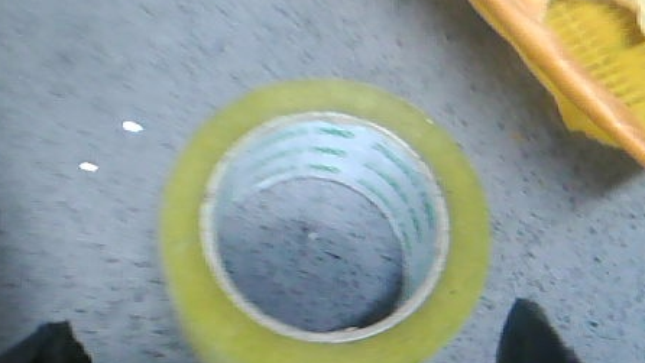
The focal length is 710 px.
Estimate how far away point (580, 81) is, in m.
0.236
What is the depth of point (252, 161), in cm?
25.0
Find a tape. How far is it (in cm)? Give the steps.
Pixel: (344, 132)
Edges: (161, 249), (488, 219)
Size in the image = √((488 − 161)² + (249 − 219)²) = 328 px
Actual size ≈ 10.6 cm
Depth = focal length × actual size / size in the image = 710 × 10.6 / 328 = 22.9 cm
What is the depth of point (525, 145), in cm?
29.9
